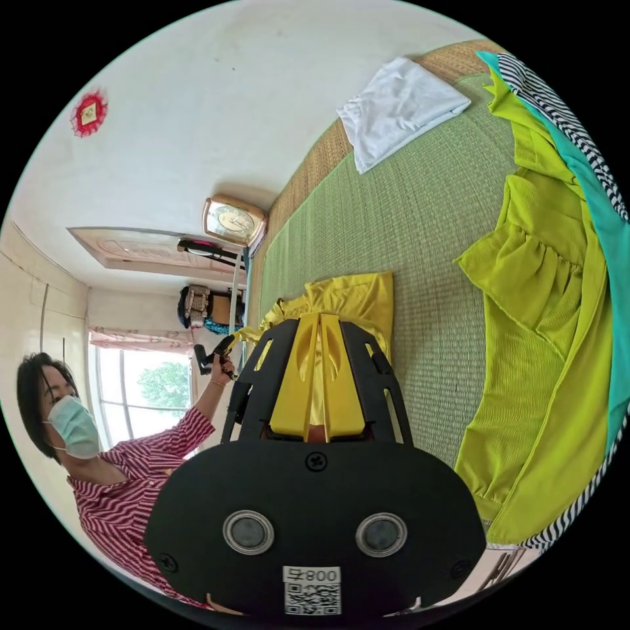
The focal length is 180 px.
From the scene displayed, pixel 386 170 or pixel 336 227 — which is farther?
pixel 336 227

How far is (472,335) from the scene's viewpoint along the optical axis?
0.16m

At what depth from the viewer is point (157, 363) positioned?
2268 millimetres

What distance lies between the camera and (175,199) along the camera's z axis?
0.67 m

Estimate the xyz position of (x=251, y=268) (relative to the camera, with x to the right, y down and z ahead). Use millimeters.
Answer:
(-439, -332, 1116)

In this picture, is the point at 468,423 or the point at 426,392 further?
the point at 426,392

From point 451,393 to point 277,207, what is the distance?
3.076ft

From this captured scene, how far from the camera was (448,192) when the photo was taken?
17.4 cm

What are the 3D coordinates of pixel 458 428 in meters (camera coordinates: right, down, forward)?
(0.158, 0.123, 0.150)

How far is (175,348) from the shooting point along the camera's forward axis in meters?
2.31

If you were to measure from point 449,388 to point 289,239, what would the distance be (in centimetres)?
61.9

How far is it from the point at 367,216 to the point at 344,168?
192 mm

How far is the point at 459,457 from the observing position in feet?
0.41

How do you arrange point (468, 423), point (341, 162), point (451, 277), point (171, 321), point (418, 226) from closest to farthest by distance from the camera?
1. point (468, 423)
2. point (451, 277)
3. point (418, 226)
4. point (341, 162)
5. point (171, 321)

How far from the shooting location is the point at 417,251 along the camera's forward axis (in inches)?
8.81

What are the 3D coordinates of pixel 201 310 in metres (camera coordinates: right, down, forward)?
(-1.458, -0.127, 2.024)

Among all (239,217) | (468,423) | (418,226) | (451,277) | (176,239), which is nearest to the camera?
(468,423)

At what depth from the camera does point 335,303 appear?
357 millimetres

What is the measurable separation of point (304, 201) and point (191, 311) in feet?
6.83

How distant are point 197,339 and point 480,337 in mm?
3186

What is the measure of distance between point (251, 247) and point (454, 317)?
3.771 feet

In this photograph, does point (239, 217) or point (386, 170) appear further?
point (239, 217)

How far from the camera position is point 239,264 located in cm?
115.6
